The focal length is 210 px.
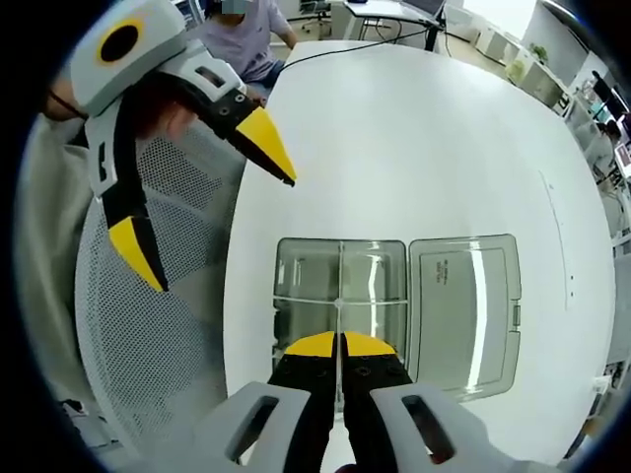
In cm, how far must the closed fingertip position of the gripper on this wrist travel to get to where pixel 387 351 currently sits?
4.9

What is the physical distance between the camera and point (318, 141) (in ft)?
0.903

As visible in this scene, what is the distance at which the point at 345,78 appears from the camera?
0.327 m

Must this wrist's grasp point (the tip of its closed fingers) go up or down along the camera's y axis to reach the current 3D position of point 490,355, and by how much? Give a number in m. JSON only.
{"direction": "down", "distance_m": 0.057}

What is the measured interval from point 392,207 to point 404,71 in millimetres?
375

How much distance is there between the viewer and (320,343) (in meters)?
0.089

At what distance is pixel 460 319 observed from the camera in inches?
6.20

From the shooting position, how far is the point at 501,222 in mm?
231

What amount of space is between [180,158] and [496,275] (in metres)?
0.368

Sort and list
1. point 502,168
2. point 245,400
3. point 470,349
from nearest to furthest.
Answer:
point 245,400 → point 470,349 → point 502,168

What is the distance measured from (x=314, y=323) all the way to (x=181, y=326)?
168mm

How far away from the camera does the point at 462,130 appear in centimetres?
28.2

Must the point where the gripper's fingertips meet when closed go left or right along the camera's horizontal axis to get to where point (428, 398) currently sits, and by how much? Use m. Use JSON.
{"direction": "right", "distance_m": 0.021}

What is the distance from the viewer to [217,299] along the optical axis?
0.237m

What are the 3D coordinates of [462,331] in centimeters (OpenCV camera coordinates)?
(12.4, 8.7, 15.3)

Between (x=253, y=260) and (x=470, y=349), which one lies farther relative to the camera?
(x=253, y=260)

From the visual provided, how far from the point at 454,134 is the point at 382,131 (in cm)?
13.5

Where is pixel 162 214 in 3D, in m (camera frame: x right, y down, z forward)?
(-0.193, -0.029, 0.179)

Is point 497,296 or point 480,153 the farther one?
point 480,153

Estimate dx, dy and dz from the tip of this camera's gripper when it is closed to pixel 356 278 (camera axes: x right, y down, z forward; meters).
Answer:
(0.016, -0.014, 0.090)

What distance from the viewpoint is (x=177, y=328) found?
0.614 ft

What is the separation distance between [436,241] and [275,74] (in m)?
1.102

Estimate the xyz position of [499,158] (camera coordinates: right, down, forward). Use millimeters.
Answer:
(308, -149, 265)

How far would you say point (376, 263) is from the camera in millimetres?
221

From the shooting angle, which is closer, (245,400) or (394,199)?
(245,400)

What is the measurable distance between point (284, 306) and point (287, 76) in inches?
17.60

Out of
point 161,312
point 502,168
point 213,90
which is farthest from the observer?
point 502,168
